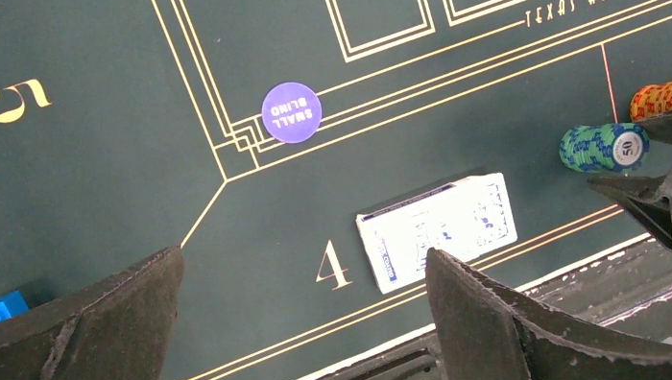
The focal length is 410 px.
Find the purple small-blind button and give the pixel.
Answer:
[292,112]

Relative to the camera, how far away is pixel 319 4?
317 mm

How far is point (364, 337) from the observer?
37.6 cm

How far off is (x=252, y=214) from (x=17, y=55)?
204 mm

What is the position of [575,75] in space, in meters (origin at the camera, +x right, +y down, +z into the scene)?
(0.211, -0.101, 0.365)

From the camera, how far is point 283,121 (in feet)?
1.067

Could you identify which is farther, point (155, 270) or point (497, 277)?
point (497, 277)

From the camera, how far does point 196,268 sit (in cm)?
33.7

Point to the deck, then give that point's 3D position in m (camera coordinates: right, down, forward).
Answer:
(436, 232), at (0.084, 0.036, 0.348)

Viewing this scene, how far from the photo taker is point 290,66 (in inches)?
12.66

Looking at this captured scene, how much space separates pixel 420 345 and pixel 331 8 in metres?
0.305

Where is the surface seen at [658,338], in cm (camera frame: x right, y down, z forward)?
(33.1, 15.3, 42.9)

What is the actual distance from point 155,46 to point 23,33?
0.295 ft

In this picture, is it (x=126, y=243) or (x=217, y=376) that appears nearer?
(x=126, y=243)

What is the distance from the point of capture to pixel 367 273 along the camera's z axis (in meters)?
0.365

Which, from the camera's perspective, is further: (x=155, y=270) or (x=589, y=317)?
(x=589, y=317)

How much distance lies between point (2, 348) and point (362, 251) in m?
0.308

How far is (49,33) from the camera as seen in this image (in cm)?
28.8

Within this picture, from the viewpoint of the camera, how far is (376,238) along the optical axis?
0.339 metres
